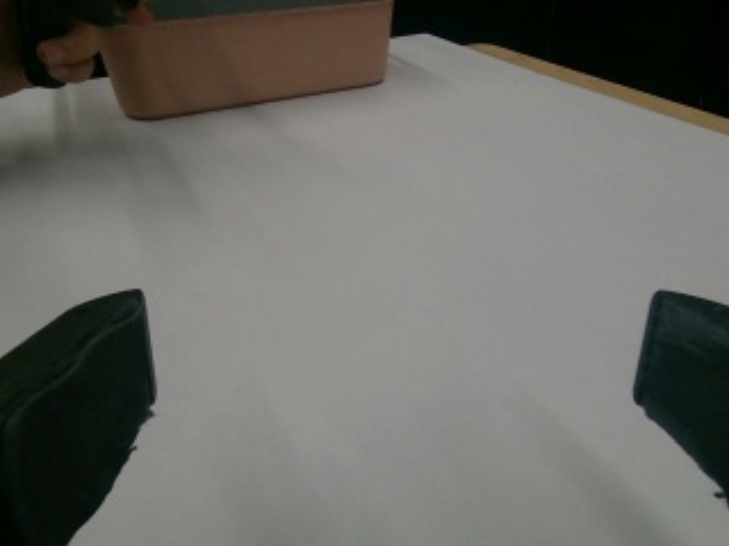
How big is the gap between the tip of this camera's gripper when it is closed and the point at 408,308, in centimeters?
11.1

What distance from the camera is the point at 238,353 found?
0.20m

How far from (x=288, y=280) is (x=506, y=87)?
0.34 m

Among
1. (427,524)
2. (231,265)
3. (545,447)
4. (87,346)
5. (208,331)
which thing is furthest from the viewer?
(231,265)

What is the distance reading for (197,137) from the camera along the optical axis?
1.216ft

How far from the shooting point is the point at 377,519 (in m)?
0.15

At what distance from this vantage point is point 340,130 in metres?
0.38

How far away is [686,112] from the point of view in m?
0.48

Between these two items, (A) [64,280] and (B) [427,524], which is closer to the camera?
(B) [427,524]

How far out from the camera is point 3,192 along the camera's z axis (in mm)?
300

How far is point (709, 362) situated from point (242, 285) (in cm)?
19.3

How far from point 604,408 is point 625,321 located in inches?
2.07

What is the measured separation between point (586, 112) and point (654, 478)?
346 mm

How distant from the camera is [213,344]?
20.4 centimetres

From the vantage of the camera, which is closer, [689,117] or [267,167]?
[267,167]

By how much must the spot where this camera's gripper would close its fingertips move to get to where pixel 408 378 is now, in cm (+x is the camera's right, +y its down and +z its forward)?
(1.1, 3.4, 7.7)

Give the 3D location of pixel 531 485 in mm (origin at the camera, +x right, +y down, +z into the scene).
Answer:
(52, 66, 155)

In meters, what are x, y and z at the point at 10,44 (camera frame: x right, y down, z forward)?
(-0.216, -0.140, 0.293)

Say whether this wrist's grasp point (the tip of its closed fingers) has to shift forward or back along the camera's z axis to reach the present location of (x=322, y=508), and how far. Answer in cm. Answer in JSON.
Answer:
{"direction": "forward", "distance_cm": 3.6}

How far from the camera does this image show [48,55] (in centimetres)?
27.7

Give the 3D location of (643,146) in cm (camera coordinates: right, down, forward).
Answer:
(20.3, -9.2, 36.5)

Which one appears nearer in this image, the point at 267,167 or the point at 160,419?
the point at 160,419

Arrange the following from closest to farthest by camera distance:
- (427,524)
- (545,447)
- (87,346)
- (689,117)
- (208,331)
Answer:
(87,346)
(427,524)
(545,447)
(208,331)
(689,117)

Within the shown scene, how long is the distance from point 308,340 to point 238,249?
0.08 metres

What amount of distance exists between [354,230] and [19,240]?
0.18 metres

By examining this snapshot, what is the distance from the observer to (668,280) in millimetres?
238

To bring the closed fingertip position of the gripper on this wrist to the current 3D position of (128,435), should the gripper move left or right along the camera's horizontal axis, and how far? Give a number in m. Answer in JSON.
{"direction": "left", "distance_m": 0.043}
